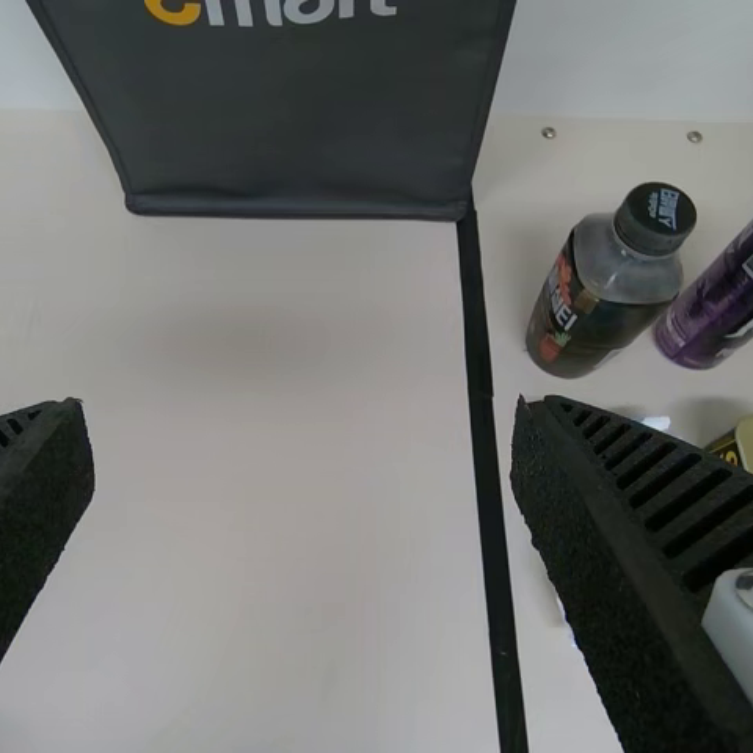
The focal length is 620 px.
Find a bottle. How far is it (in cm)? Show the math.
Location: (615, 278)
Opposite edges: (569, 237), (652, 321)
Size in the image = √((652 − 569)² + (321 − 237)²) = 118 px
True size ≈ 7.7 cm
Depth = focal length × true size / size in the image = 620 × 7.7 / 118 = 40.5 cm
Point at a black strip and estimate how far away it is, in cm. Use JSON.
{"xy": [510, 712], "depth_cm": 38.6}
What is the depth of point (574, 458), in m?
0.091
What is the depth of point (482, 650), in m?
0.402
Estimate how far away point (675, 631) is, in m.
0.063
